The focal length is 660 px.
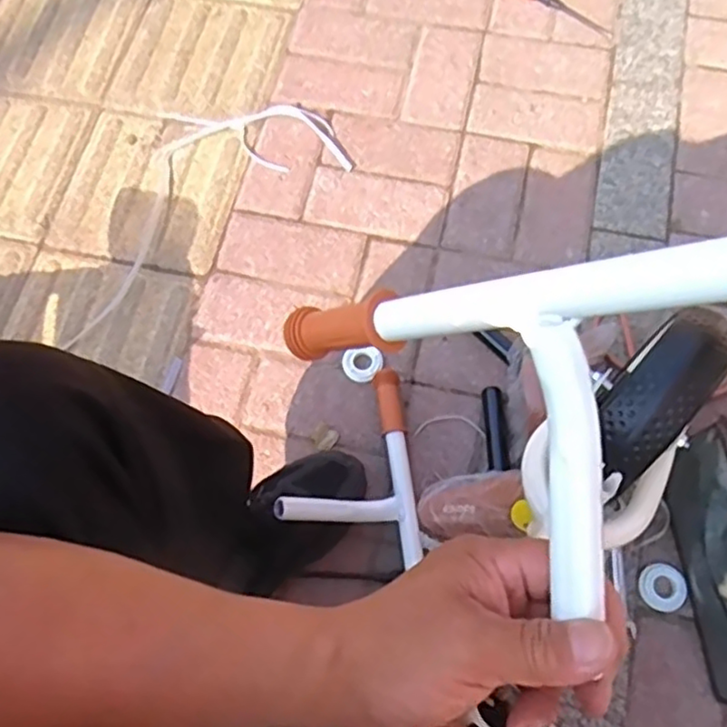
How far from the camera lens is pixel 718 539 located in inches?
26.00

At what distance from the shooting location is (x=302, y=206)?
91.9 centimetres

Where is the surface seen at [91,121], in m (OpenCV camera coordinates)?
(-0.397, -0.352, 0.965)

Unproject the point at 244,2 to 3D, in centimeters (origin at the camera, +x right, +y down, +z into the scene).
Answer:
(-18.6, -56.5, 103.4)

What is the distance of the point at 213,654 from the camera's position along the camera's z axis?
0.271 meters

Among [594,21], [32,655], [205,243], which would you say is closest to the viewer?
[32,655]

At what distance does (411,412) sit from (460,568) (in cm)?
53.8

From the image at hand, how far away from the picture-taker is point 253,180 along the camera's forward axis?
933 millimetres

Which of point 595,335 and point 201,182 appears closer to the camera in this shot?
point 595,335

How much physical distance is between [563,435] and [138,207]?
0.785 meters

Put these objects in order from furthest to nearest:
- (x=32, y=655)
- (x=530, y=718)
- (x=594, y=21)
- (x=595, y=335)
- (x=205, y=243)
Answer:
(x=594, y=21), (x=205, y=243), (x=595, y=335), (x=530, y=718), (x=32, y=655)

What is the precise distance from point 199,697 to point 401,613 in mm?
89

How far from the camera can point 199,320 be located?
0.864 meters

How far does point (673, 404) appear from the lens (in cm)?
57.7

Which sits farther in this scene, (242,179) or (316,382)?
(242,179)

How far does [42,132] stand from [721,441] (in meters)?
0.967

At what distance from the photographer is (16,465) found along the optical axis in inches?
12.67

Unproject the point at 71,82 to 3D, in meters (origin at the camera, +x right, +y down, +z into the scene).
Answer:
(-0.436, -0.420, 0.986)

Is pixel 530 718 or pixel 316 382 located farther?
pixel 316 382

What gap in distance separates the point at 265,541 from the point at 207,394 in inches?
10.01

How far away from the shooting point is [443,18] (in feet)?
3.345

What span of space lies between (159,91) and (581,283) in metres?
0.900

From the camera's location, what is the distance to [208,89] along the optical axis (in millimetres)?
980
